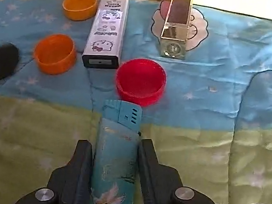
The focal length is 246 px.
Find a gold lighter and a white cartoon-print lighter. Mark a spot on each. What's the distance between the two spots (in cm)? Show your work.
Gold lighter: at (177, 29), depth ≈ 16.5 cm
White cartoon-print lighter: at (107, 35), depth ≈ 17.5 cm
Gap in the image plane ≈ 4.9 cm
Depth gap = 17.5 - 16.5 = 1.0 cm
Distance = √(gap in the image plane² + depth gap²) = √(4.9² + 1.0²) = 5.0 cm
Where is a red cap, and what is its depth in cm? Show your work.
Pixel: (141, 81)
Opposite edges: (115, 76), (165, 87)
Apparent size = √((165 - 115)² + (87 - 76)²) = 51 px
Actual size ≈ 3.0 cm
Depth = focal length · actual size / apparent size = 246 · 3.0 / 51 = 14.5 cm
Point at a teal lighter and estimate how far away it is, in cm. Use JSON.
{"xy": [115, 178], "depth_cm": 10.9}
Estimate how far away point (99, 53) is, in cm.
16.3
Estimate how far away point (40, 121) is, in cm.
14.4
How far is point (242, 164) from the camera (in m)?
0.12
